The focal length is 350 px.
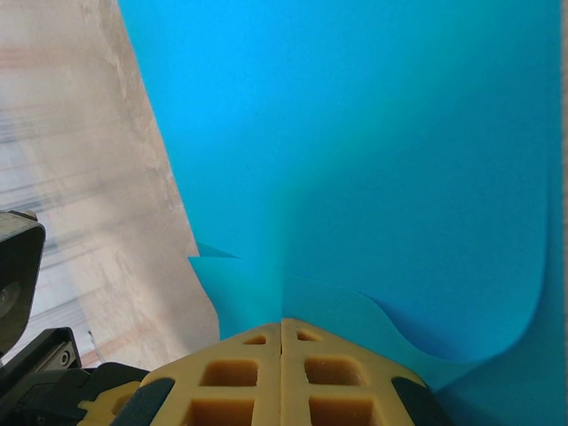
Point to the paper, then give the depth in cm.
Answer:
(355,133), 5.6 cm

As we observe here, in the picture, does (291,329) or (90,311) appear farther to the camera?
(90,311)

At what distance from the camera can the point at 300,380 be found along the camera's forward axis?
63mm

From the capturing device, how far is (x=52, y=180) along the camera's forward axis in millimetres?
351

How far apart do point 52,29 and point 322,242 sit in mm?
184

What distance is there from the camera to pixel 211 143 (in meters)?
0.089

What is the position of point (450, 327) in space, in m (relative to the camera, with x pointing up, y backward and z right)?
(-0.019, -0.055, 0.027)

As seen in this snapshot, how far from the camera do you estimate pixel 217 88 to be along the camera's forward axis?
7.9 centimetres

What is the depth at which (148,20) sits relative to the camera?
0.305ft

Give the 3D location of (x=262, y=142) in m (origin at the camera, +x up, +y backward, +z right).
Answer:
(0.015, -0.074, -0.004)

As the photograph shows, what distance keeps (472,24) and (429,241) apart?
0.029 metres

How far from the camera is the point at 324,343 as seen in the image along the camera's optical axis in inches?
3.06

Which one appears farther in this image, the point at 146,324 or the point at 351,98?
the point at 146,324

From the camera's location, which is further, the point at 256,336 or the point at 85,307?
the point at 85,307

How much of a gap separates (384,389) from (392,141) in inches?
1.65

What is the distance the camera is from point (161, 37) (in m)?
0.090

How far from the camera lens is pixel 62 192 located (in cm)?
32.3

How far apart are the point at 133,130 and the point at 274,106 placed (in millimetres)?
86
